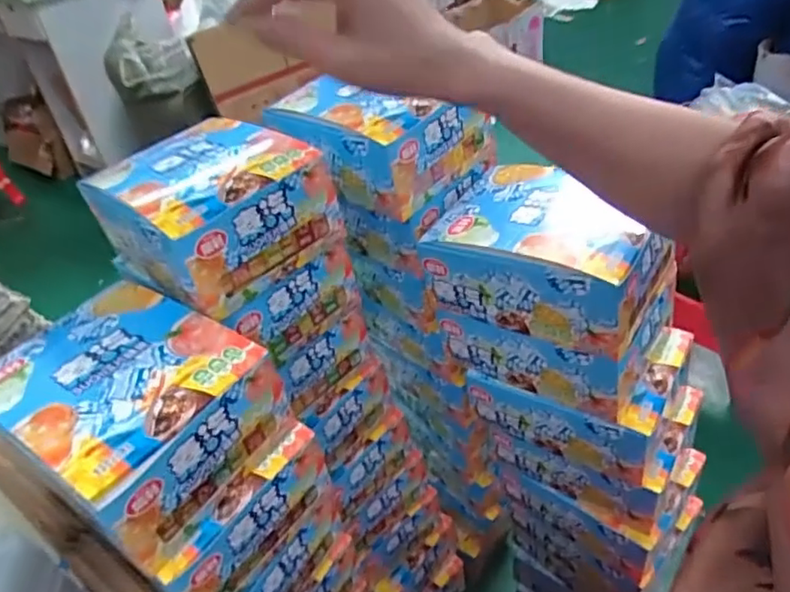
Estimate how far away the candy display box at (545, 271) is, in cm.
58.0
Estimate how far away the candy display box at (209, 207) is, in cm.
55.1
